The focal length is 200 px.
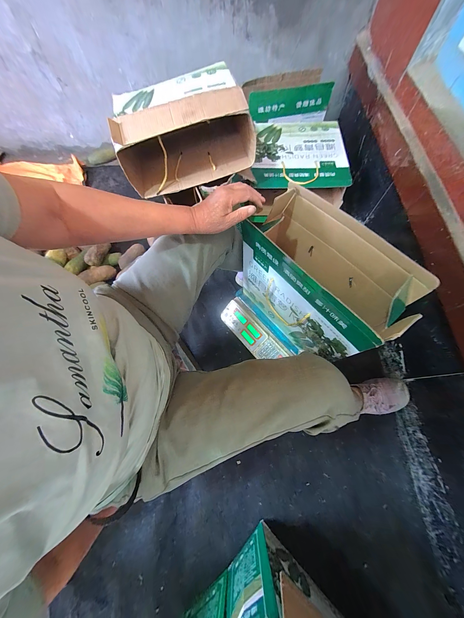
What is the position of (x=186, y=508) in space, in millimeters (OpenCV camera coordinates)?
(-128, 568, 577)

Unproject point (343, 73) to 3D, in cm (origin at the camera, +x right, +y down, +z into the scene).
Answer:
(48.8, -103.5, 89.3)

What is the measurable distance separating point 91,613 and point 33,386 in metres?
0.756

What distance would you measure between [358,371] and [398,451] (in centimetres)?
23.0

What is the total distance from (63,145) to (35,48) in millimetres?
386

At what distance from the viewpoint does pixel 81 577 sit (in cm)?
51.0

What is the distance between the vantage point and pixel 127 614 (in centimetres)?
48.6

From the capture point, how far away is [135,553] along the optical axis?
21.01 inches

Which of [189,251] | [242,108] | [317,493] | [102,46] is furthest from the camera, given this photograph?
[102,46]

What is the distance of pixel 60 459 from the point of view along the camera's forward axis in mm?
164

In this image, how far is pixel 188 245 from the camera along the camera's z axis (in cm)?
40.2

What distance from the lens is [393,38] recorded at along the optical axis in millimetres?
634

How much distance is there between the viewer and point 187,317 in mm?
506

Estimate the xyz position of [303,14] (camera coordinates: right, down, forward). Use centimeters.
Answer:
(26.9, -111.1, 76.6)

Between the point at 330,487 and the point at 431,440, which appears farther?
the point at 330,487

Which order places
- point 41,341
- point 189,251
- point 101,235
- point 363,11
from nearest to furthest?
1. point 41,341
2. point 101,235
3. point 189,251
4. point 363,11

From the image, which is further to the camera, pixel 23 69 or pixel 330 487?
pixel 23 69

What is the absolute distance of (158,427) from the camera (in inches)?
12.59

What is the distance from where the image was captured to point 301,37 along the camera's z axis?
0.826 metres

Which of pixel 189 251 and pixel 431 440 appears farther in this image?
pixel 431 440

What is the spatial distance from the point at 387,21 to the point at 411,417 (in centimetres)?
125.1

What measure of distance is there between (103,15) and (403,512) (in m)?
1.861

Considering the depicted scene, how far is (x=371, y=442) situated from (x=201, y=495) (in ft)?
1.703
